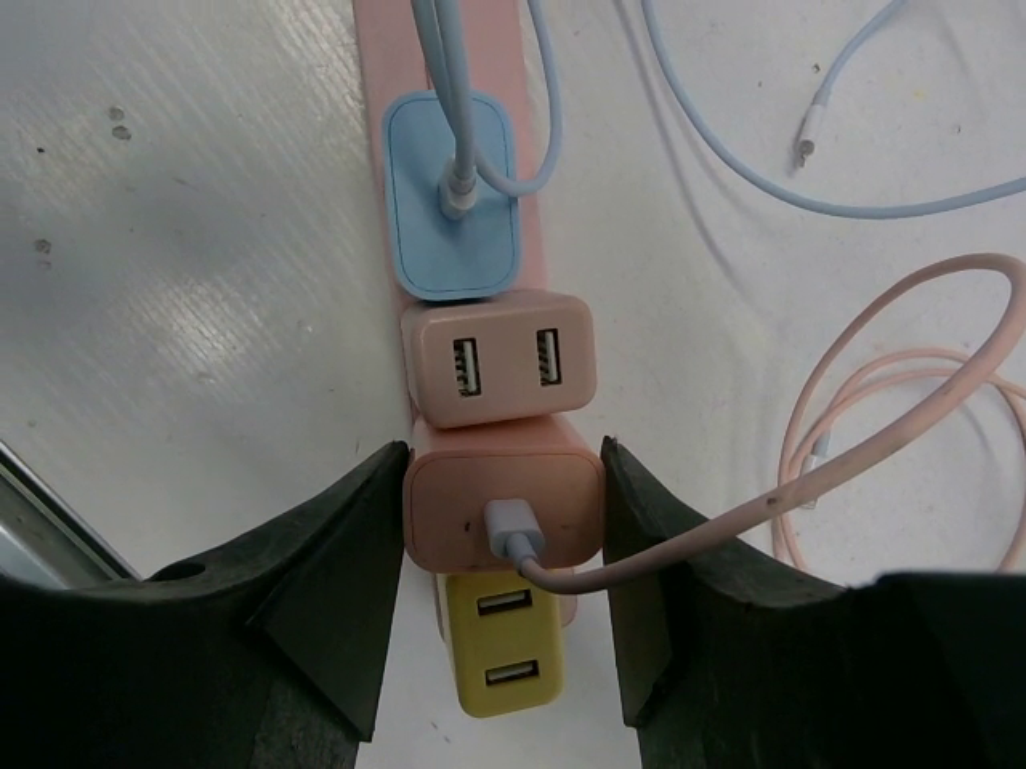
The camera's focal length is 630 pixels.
<question>Find the distance between the square yellow adapter and the camera.
(A) 354 mm (B) 558 mm (C) 143 mm (D) 225 mm</question>
<answer>(C)</answer>
<question>the depth at the blue charger?
(A) 132 mm (B) 246 mm (C) 70 mm</question>
<answer>(A)</answer>
<question>Before I do anything, I need to know how wide the plug seen at x=510, y=356 is.
(A) 25 mm (B) 13 mm</question>
<answer>(A)</answer>
<question>I'm curious how long the plug seen at x=510, y=356 is.
(A) 24 mm (B) 14 mm (C) 68 mm (D) 40 mm</question>
<answer>(D)</answer>
<question>Let me know the depth of the plug seen at x=510, y=356.
(A) 221 mm (B) 134 mm</question>
<answer>(B)</answer>
